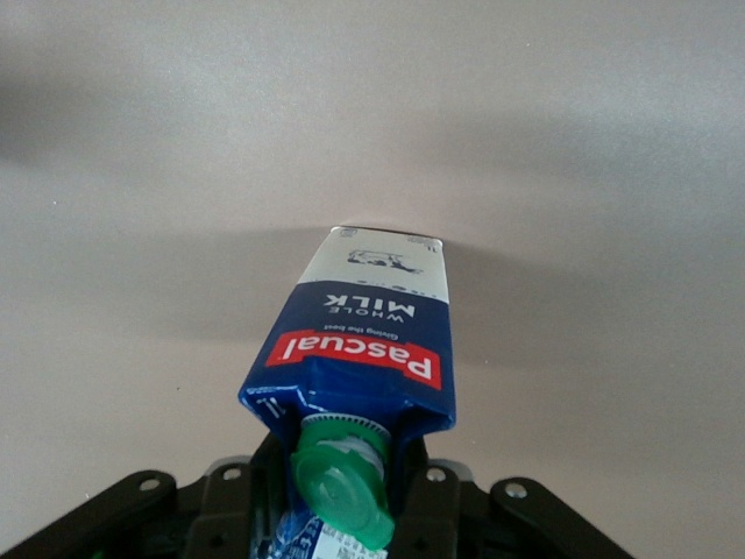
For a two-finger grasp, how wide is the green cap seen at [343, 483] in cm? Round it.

3 cm

